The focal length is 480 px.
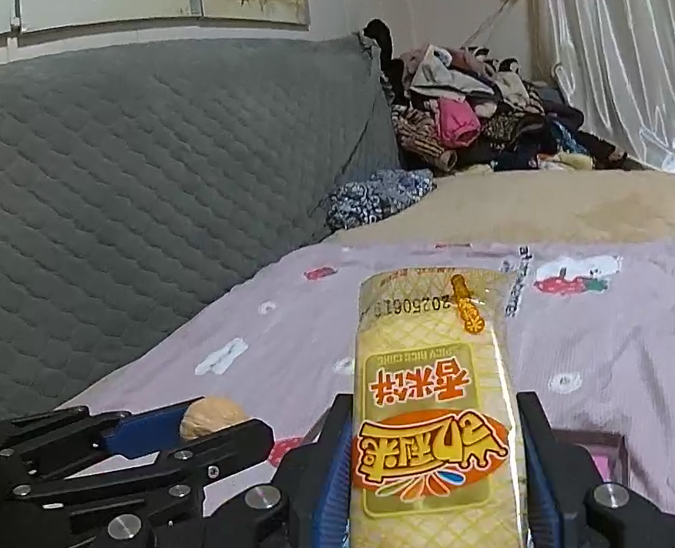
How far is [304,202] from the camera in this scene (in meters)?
1.31

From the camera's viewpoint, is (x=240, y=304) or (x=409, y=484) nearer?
(x=409, y=484)

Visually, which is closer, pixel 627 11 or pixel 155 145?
pixel 155 145

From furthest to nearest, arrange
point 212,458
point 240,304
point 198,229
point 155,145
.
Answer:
point 198,229 → point 155,145 → point 240,304 → point 212,458

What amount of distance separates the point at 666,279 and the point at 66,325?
99.6 centimetres

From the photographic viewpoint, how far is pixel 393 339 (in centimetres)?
12.0

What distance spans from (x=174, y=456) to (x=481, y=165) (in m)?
1.79

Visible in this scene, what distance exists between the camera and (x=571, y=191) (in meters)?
1.21

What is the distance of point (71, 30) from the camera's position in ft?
3.02

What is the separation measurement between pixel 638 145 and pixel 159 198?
2.12 meters

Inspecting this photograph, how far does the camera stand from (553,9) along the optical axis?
2.01 metres

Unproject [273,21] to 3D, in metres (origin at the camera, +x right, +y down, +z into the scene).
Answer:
(-0.275, -0.912, 1.555)

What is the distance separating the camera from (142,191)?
89.8 cm

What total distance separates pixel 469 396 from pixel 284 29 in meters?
1.81

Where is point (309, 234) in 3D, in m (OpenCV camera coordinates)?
(-0.079, -0.108, 1.305)

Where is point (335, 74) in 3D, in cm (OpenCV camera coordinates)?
(-3.0, -68.6, 153.9)

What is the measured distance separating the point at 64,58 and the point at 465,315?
3.437ft

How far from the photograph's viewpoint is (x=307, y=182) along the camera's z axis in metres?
1.32

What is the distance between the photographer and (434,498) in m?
0.09

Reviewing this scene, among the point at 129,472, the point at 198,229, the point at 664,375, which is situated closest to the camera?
the point at 129,472

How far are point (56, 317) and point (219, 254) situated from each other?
416 mm

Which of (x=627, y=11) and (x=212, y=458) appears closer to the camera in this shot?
(x=212, y=458)

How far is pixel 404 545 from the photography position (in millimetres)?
85
